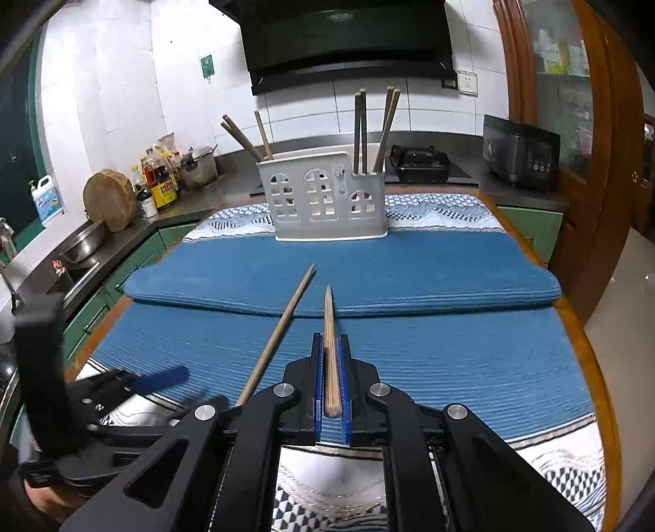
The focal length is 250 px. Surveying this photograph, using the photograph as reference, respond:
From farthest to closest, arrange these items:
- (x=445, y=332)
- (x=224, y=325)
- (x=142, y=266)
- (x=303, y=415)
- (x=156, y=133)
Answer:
(x=156, y=133) > (x=142, y=266) > (x=224, y=325) > (x=445, y=332) > (x=303, y=415)

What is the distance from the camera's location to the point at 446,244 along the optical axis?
0.352 meters

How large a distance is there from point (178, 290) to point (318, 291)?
0.218 meters

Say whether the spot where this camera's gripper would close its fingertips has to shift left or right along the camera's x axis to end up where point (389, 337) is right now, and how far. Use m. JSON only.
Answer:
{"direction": "right", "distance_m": 0.063}

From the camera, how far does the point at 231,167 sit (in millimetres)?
1166

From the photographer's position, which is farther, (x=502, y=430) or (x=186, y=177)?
(x=186, y=177)

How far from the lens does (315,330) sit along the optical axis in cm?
27.1

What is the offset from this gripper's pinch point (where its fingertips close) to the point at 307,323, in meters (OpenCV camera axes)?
(-0.023, 0.014, 0.152)

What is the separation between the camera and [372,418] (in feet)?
0.229

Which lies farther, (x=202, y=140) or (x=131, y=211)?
(x=202, y=140)

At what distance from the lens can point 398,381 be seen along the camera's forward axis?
0.206 metres

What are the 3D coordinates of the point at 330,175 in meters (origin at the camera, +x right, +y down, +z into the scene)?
(0.006, -0.147, 0.338)

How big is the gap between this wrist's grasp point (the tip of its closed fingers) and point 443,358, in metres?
0.147

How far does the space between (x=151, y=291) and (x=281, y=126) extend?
40.15 inches

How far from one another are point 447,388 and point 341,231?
28.0 centimetres

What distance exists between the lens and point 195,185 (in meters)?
1.046

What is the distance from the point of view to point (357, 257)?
0.359 meters

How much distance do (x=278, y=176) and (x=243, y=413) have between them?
0.352 metres

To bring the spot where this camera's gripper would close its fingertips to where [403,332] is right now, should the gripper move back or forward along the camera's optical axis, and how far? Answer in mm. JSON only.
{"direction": "forward", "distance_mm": 120}

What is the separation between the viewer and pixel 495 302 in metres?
0.240

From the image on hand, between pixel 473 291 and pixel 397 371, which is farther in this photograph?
pixel 473 291

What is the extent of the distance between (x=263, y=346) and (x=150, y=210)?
99.5 cm

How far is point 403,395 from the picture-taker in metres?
0.075

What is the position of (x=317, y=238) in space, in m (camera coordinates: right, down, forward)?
(-0.015, -0.066, 0.411)

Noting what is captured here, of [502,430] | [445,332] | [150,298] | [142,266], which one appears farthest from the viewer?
[142,266]

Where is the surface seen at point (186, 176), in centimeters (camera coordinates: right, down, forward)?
(-66.6, -48.5, 100.1)

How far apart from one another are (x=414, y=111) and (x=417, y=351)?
1.100 metres
